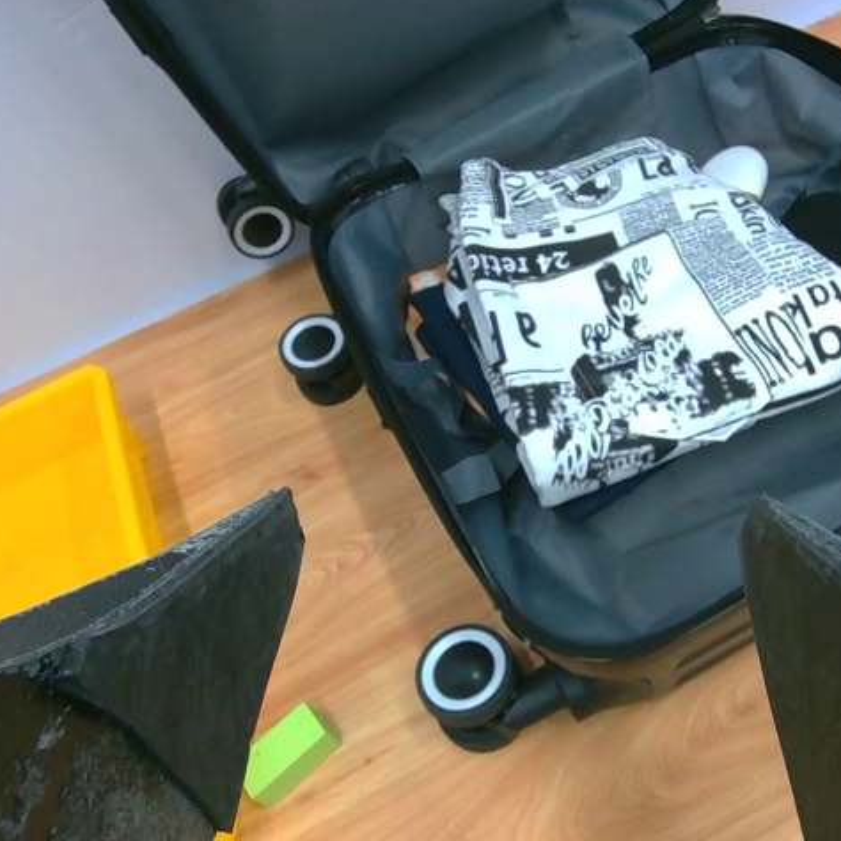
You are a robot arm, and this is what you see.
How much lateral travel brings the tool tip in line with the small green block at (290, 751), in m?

0.129 m to the left, more or less.

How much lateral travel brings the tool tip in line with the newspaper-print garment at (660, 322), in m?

0.080 m to the right, more or less.

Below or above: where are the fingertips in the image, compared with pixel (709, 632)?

In the image, the fingertips are above pixel (709, 632).

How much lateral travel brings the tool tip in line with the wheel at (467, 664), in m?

0.031 m to the left, more or less.

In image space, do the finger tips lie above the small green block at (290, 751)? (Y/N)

Y.

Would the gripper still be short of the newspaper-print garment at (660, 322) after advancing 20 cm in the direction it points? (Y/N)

Y

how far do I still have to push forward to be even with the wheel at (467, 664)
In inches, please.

The wheel at (467, 664): 3.0 in.

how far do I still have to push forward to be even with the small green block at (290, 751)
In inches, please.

Close to 1.6 in.

